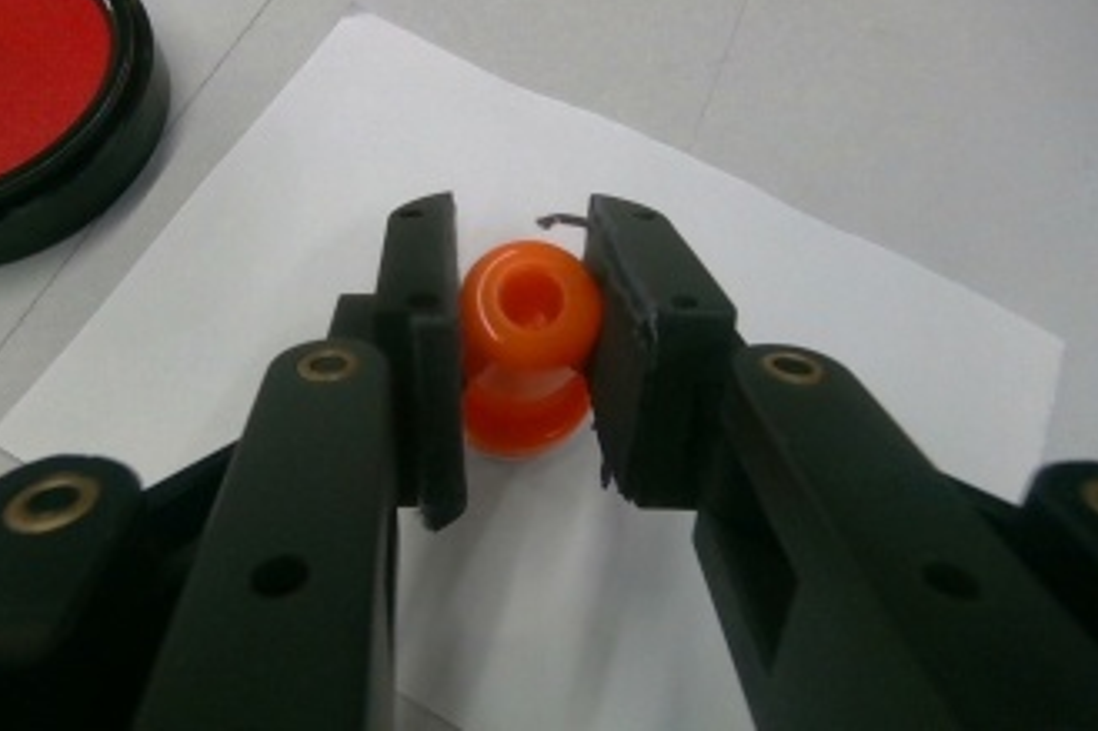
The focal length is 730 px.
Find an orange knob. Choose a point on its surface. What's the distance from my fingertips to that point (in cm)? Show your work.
Where the fingertips would meet: at (502, 299), depth ~ 10.8 cm
Orange knob: at (532, 305), depth ~ 10.3 cm
Ahead = object depth - fingertip depth = 10.3 - 10.8 = -0.5 cm
Right of the fingertips ~ 0.4 cm
Down from the fingertips ~ 0.1 cm
Total distance = sqrt(ahead**2 + right**2 + down**2) = sqrt((-0.5)**2 + 0.4**2 + 0.1**2) = 0.6 cm
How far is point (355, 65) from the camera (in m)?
0.14
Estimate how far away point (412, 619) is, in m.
0.10
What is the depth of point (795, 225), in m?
0.13
